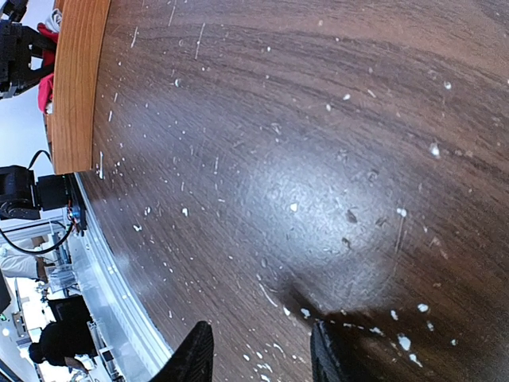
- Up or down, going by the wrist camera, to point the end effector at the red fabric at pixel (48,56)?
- Up.
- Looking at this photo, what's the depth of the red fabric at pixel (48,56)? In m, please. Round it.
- 0.22 meters.
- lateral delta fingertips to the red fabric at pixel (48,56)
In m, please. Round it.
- 0.24 meters to the left.
